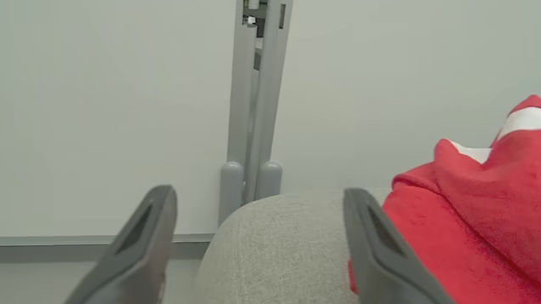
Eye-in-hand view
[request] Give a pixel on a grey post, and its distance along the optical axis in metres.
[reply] x=275, y=47, 0.62 meters
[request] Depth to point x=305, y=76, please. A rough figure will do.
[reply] Approx. 0.65 meters.
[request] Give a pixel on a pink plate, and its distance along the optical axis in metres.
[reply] I don't see a pink plate.
